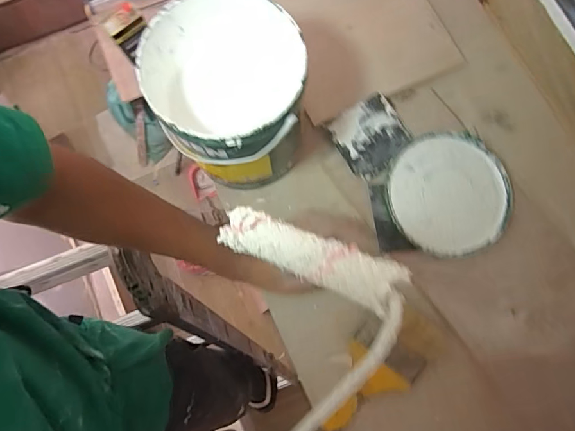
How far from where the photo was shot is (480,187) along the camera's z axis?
1.771 ft

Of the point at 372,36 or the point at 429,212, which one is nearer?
the point at 429,212

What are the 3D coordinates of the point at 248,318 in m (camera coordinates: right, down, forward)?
(-0.229, 0.606, 2.426)

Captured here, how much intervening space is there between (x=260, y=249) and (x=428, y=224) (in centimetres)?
36.4

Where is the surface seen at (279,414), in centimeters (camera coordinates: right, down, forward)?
(-3.6, 98.7, 203.8)

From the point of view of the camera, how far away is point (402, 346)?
52.6 cm

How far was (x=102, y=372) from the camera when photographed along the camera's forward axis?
0.409 meters

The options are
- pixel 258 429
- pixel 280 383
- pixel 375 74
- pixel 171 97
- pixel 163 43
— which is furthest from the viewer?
pixel 280 383

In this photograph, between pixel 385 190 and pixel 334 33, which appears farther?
pixel 334 33

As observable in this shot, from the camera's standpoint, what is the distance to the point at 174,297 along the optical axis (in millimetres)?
597

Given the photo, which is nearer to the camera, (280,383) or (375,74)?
(375,74)

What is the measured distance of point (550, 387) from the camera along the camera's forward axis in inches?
19.61

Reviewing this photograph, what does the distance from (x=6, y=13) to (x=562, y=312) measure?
112.49 inches

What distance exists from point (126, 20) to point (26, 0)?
1.071 metres

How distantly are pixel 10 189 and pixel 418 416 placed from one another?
0.510m

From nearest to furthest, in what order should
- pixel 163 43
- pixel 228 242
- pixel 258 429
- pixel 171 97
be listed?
pixel 228 242 < pixel 163 43 < pixel 171 97 < pixel 258 429

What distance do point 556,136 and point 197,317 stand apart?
61.1 centimetres

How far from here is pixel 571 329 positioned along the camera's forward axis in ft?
1.688

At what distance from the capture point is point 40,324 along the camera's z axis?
1.193ft

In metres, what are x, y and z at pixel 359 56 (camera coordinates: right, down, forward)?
(0.109, -0.240, 0.606)

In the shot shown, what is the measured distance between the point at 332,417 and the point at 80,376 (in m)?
0.291

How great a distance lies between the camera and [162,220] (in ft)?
1.477

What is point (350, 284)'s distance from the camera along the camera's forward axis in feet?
0.728
